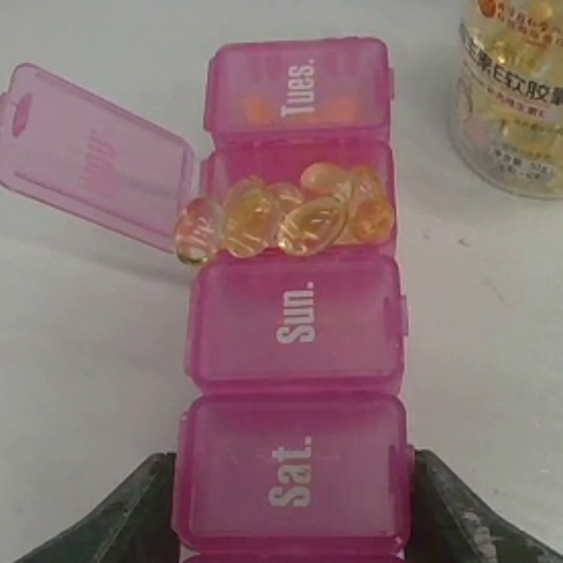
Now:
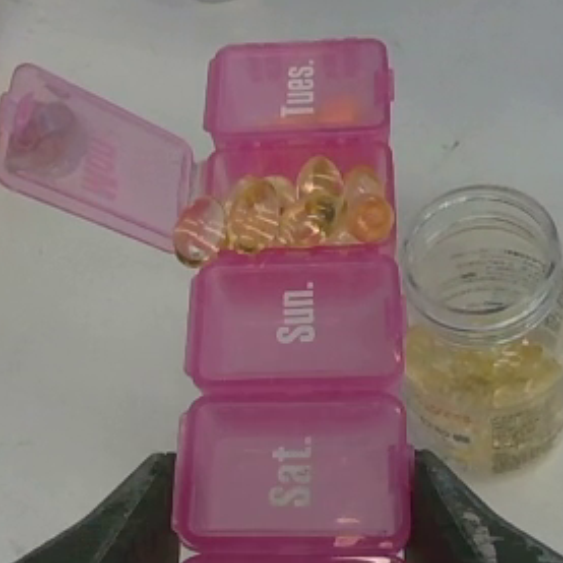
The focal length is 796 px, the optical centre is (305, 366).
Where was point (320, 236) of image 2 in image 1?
moved
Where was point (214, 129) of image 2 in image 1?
moved
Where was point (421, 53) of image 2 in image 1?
out of view
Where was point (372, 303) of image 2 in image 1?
moved
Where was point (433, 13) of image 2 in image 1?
out of view
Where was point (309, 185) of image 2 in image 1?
moved
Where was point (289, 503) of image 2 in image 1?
moved
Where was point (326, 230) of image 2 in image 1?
moved
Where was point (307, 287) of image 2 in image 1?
moved
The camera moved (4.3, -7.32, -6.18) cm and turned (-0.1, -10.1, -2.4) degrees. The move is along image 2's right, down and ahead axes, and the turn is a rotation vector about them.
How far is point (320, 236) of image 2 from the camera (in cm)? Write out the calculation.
Match in image 1: it moved, so can't triangulate
Estimated depth ≈ 15.2 cm
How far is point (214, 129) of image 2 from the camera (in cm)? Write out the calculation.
Match in image 1: it moved, so can't triangulate
Estimated depth ≈ 16.7 cm
